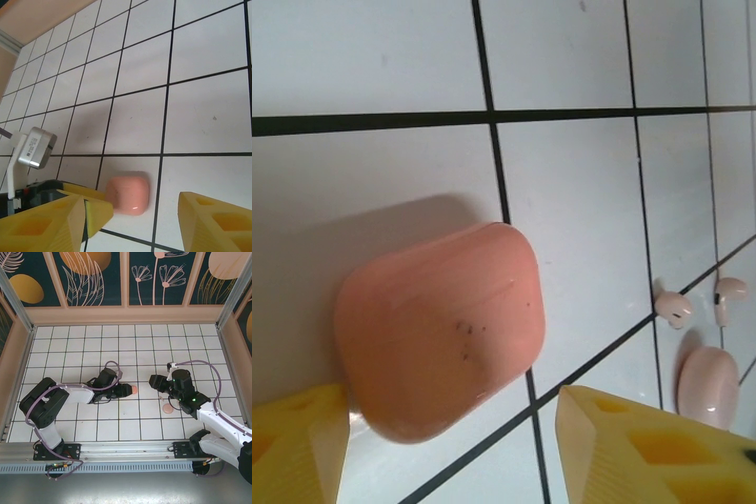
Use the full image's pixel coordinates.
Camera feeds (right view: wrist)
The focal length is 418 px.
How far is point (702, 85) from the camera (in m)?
0.249
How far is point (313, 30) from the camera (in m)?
0.092
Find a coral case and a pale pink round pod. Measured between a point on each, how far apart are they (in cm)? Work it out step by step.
Coral case: at (439, 331), depth ≈ 9.2 cm
Pale pink round pod: at (707, 385), depth ≈ 22.0 cm
Gap in the image plane ≈ 15.1 cm
Depth gap = 22.0 - 9.2 = 12.8 cm
Straight-line distance = sqrt(gap in the image plane^2 + depth gap^2) = sqrt(15.1^2 + 12.8^2) = 19.8 cm
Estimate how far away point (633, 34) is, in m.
0.191
